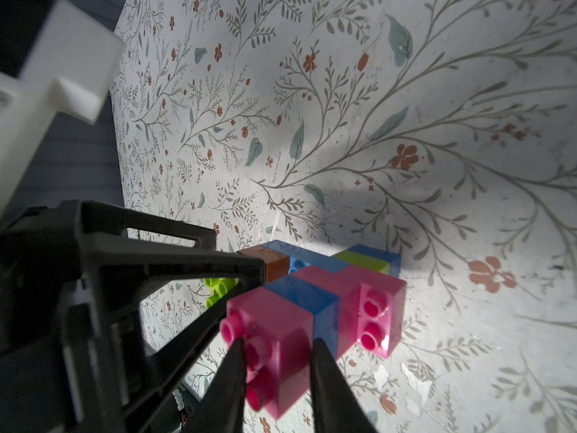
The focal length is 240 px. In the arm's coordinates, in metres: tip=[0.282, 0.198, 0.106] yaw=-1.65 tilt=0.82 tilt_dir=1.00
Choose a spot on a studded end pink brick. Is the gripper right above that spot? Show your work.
Studded end pink brick: pixel (268, 315)
Going straight down, the gripper lands at: (284, 350)
Offset right in the picture ≈ -0.003 m
Offset up in the picture ≈ 0.014 m
Picture right, in the arm's axes = (cos(yaw), sin(yaw)) = (cos(-1.65), sin(-1.65)) = (-0.079, -0.997)
Picture up, in the arm's axes = (-sin(yaw), cos(yaw)) = (0.997, -0.079)
Move = offset right · picture right + offset up · picture up = -0.003 · (-0.079, -0.997) + 0.014 · (0.997, -0.079) = (0.014, 0.002) m
Target = tip + move = (0.282, 0.198) + (0.014, 0.002) = (0.296, 0.200) m
Distance to move = √(0.014² + 0.002²) = 0.014 m
Lined up (within 0.02 m)? 0.014 < 0.02, so yes
